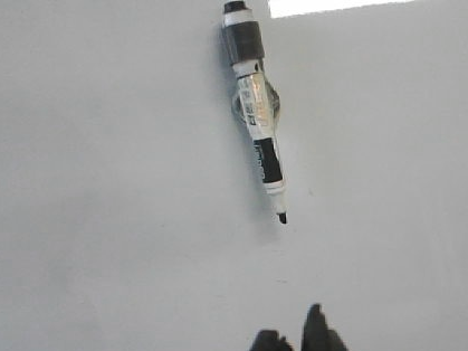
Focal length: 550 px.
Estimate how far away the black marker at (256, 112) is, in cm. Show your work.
Real size: about 2.4 cm
Endpoints: (240, 115), (277, 109)
Size in pixels = sqrt((277 - 240)^2 + (115 - 109)^2) = 37 px
Distance from the camera = focal length * real size / size in pixels = 550 * 2.4 / 37 = 35.7 cm
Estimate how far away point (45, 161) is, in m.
0.358
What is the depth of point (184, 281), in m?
0.396
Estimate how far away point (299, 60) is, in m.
0.354
